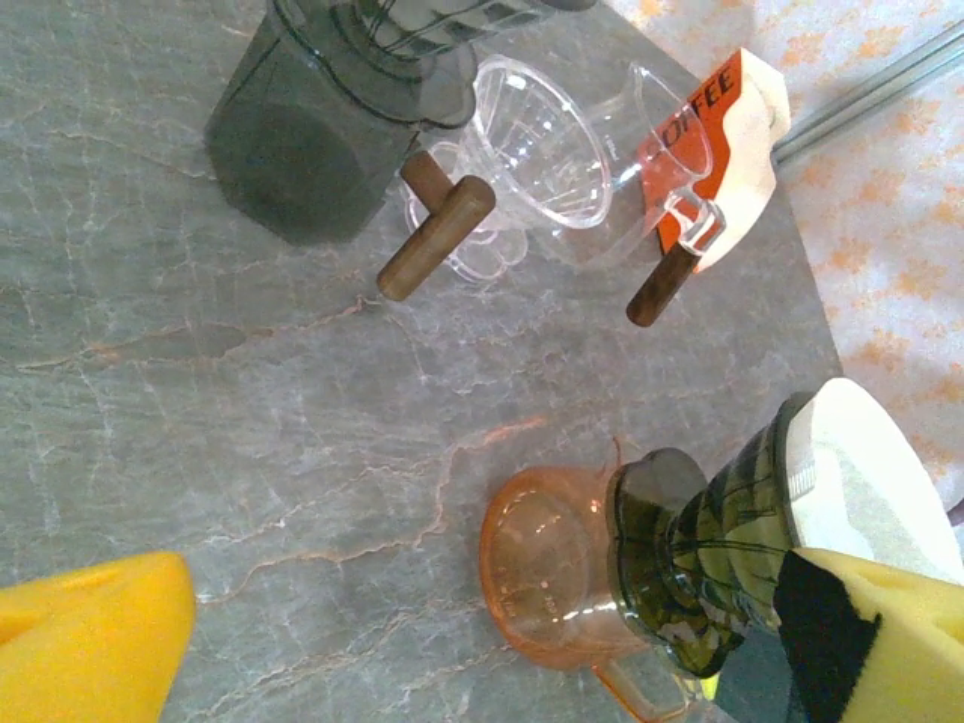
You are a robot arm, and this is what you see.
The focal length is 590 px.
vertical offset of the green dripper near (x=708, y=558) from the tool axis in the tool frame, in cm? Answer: 8.2 cm down.
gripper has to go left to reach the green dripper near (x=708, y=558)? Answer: Nope.
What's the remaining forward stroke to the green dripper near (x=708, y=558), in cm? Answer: 9.1 cm.
